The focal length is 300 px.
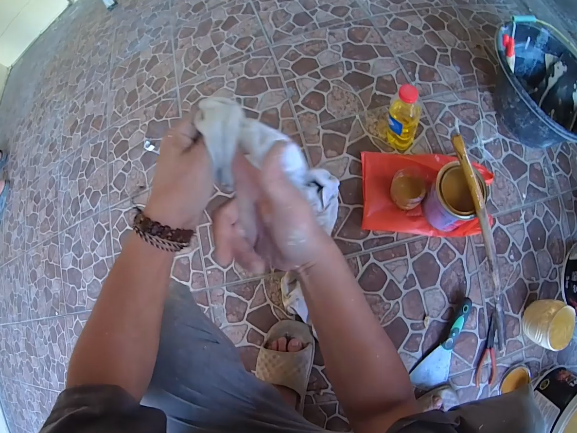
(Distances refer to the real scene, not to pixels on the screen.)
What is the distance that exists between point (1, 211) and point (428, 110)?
71.44 inches

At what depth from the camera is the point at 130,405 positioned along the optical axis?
0.699 feet

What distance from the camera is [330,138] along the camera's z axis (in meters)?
0.644

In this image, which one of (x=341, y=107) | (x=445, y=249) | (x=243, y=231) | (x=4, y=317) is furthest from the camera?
(x=4, y=317)

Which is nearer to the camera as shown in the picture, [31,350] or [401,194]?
[401,194]

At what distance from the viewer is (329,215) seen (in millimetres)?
546

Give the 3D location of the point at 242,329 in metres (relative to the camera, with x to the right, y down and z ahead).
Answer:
(-0.097, 0.243, 0.611)

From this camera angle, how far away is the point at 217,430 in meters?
0.284

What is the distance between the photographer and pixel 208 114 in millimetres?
235

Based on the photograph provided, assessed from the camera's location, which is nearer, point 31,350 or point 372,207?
point 372,207

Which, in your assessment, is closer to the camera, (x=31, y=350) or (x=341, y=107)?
(x=341, y=107)

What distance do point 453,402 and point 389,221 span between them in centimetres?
40.5

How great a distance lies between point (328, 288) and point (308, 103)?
517 mm

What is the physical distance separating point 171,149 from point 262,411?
0.322 metres

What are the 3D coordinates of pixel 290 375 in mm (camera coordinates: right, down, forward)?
(12, 297, 509)

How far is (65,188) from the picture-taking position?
86.3 cm

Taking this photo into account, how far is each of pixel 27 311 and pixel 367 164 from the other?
1324mm

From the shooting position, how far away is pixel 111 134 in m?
0.832

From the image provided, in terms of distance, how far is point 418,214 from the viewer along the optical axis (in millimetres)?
569

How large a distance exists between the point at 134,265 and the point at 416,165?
0.529m

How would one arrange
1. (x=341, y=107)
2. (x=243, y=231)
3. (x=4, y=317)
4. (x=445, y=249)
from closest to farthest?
1. (x=243, y=231)
2. (x=445, y=249)
3. (x=341, y=107)
4. (x=4, y=317)

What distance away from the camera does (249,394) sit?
314 millimetres

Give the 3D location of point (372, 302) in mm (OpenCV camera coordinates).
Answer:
(171, 164, 561)
